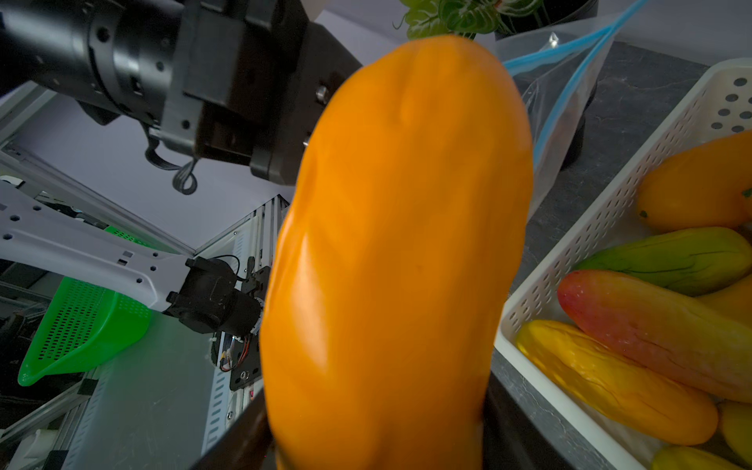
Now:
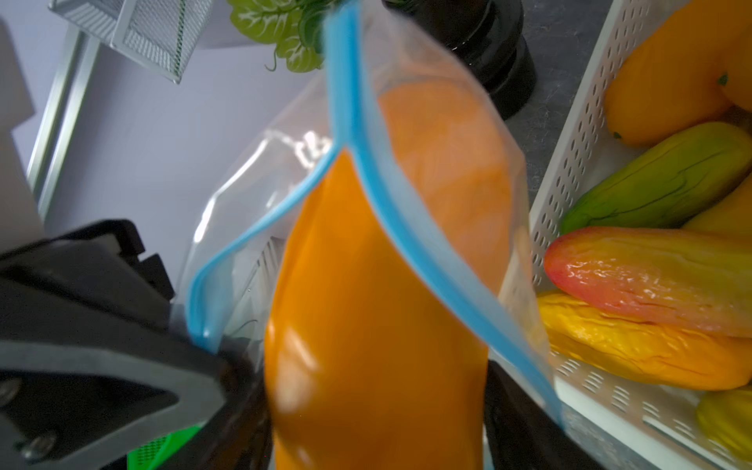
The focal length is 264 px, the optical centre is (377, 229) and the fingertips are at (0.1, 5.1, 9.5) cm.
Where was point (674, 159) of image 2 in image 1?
[689, 244]
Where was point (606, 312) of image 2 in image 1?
[601, 346]
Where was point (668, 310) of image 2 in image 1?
[663, 350]
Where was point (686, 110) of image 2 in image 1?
[707, 212]
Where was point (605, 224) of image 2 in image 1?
[621, 272]
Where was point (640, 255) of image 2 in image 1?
[650, 299]
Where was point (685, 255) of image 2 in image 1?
[689, 309]
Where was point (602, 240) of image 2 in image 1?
[619, 278]
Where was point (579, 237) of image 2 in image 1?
[598, 273]
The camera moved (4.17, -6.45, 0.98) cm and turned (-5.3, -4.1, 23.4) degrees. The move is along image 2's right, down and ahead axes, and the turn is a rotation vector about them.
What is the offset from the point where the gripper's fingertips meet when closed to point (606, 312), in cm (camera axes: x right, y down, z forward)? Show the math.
Match in image 1: (601, 346)
Lens distortion: small
Corrected for the turn = (601, 346) rotated by (5.3, 4.1, -23.4) degrees = (656, 220)
Disparity in y = 220 - 312 = -92 px
Pixels from centre = 220 - 229 = -9 px
Depth = (focal length * move down - pixels from centre * move ahead) / disparity = (264 * (-6.45) - (-9) * 0.98) / (-92) = (-1702.8 - (-8.82)) / (-92) = -1693.98 / (-92) = 18.4 cm
Right of the camera ~ 16.1 cm
Down from the camera ~ 5.4 cm
From the fingertips = (right, down, depth) - fingertips = (16.1, 5.4, 18.4) - (0.1, 5.1, 9.5) = (16.0, 0.3, 8.9) cm
Would closing now pinch that exact spot? no
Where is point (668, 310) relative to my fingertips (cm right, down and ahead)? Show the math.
Match in image 1: (663, 350)
Lens distortion: small
Corrected for the turn = (663, 350) rotated by (5.3, 4.1, -23.4) degrees = (724, 198)
Disparity in y = 198 - 310 = -112 px
Pixels from centre = 198 - 229 = -31 px
Depth = (focal length * move down - pixels from centre * move ahead) / disparity = (264 * (-6.45) - (-31) * 0.98) / (-112) = (-1702.8 - (-30.38)) / (-112) = -1672.42 / (-112) = 14.9 cm
Right of the camera ~ 16.5 cm
Down from the camera ~ 4.3 cm
From the fingertips = (right, down, depth) - fingertips = (16.5, 4.3, 14.9) - (0.1, 5.1, 9.5) = (16.4, -0.8, 5.4) cm
Would closing now pinch that exact spot? no
